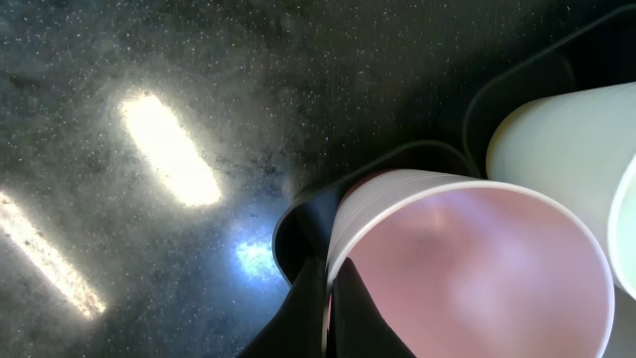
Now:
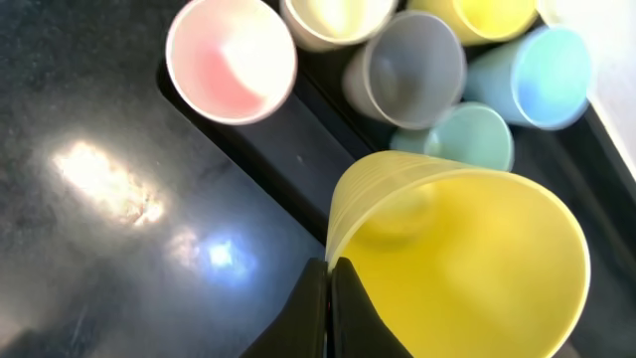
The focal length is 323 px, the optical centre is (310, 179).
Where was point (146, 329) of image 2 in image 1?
out of view
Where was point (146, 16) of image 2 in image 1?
[291, 95]
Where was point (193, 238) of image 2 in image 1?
out of view
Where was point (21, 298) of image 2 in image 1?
out of view
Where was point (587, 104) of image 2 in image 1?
out of view
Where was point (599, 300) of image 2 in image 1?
out of view
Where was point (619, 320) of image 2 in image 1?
out of view
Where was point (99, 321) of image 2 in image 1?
out of view
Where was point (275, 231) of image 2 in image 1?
out of view
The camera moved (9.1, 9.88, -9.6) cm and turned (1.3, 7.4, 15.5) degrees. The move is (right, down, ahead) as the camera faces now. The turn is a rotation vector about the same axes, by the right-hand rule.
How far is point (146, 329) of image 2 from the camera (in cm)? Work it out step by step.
In image 1: out of view, so can't triangulate
Estimated depth: about 28.8 cm
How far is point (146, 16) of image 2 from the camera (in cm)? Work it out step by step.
In image 1: (291, 95)
Lens distortion: small
With the camera's turn undone = (291, 95) rotated by (-1.3, -7.4, -15.5) degrees = (228, 115)
Shift in y = 115 - 16 = 99 px
Pixels from centre = 115 - 179 = -64 px
Depth = (focal length * move down - pixels from centre * move ahead) / shift = (323 * 9.88 - (-64) * (-9.6)) / 99 = (3191.24 - 614.4) / 99 = 2576.84 / 99 = 26.0 cm
